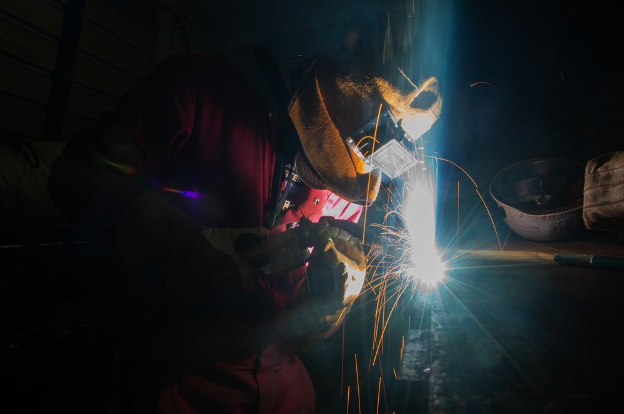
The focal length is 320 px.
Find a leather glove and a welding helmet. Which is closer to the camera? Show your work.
Leather glove: at (330, 280), depth ≈ 59.2 cm
Welding helmet: at (359, 125), depth ≈ 66.5 cm
Depths: 59.2 < 66.5
Closer: leather glove
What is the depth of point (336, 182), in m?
0.716
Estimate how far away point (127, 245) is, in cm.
48.3
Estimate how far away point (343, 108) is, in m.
0.668
